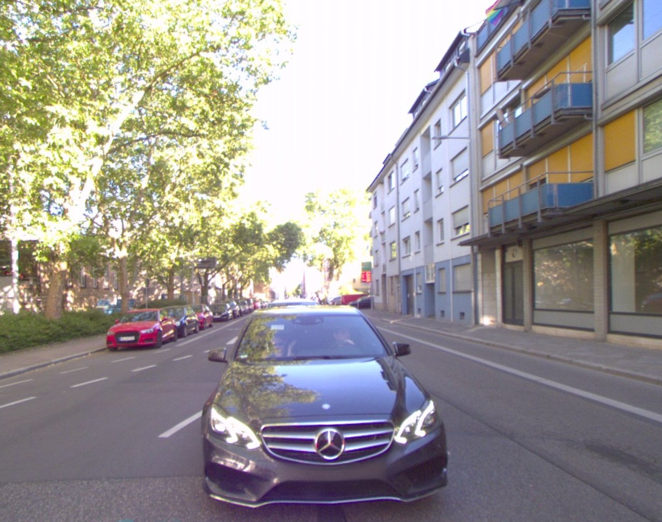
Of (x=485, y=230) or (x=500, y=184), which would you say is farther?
(x=485, y=230)

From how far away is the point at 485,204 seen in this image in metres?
21.9

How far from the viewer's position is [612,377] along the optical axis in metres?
9.69

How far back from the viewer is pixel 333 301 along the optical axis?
77.1 metres

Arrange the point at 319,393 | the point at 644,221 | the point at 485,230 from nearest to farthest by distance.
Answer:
the point at 319,393 → the point at 644,221 → the point at 485,230

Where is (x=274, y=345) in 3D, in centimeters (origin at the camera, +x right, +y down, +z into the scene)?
(-63, 91, 489)

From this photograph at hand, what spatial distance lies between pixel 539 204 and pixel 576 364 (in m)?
5.07

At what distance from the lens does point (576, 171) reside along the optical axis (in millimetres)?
15264

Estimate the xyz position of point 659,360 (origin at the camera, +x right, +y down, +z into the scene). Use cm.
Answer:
(714, 225, 1100)

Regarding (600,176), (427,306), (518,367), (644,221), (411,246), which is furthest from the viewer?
(411,246)

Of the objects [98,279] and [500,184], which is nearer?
[500,184]

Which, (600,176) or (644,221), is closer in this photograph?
(644,221)

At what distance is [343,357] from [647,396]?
6209 millimetres

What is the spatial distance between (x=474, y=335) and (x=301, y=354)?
13.2 m

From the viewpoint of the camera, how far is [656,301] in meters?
18.0

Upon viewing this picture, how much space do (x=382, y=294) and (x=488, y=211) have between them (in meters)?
24.1

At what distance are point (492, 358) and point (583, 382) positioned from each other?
3.57m

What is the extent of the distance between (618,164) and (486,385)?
26.3 feet

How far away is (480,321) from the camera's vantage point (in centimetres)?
2191

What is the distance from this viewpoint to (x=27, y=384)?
32.5 ft

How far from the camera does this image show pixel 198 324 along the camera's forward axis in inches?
900

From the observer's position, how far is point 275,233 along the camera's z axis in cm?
5351

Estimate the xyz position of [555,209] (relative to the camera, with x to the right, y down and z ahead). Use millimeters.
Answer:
(6098, -1343, 13924)
